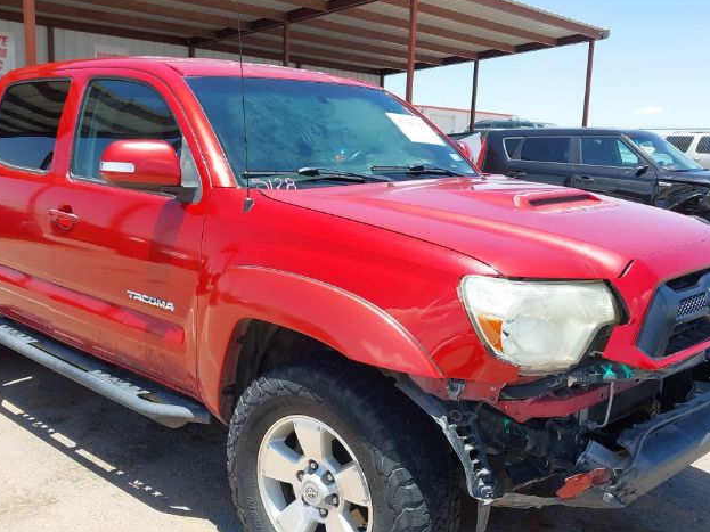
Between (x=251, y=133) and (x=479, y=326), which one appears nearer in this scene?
(x=479, y=326)

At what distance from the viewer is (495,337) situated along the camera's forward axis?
80.6 inches

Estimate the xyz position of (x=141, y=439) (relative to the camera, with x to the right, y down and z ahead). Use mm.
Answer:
(-1162, 944, 3870)

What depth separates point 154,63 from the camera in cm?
325

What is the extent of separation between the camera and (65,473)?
3.44 m

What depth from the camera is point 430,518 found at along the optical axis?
215 cm

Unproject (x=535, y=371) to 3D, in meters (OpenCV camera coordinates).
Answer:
(0.51, 0.30, 2.08)

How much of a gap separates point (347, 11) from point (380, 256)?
1407 cm

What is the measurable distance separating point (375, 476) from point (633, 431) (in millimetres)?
815

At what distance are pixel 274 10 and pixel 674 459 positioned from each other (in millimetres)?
14542

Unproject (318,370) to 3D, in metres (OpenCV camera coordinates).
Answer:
(-0.12, 0.34, 2.36)

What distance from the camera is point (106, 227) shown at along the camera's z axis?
312 cm

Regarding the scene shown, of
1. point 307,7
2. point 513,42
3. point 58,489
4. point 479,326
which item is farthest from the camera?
point 513,42

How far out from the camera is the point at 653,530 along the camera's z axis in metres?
3.16

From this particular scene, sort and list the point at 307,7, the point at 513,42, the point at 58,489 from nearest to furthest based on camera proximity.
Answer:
the point at 58,489 < the point at 307,7 < the point at 513,42

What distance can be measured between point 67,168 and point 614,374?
2.64m

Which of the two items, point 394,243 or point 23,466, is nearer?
point 394,243

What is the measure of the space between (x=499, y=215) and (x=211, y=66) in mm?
1599

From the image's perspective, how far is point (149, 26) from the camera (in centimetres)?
1729

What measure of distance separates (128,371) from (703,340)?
2.39 meters

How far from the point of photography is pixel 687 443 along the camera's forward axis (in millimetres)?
2345

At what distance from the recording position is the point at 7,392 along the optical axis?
4.48 m

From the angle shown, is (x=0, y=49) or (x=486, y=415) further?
(x=0, y=49)
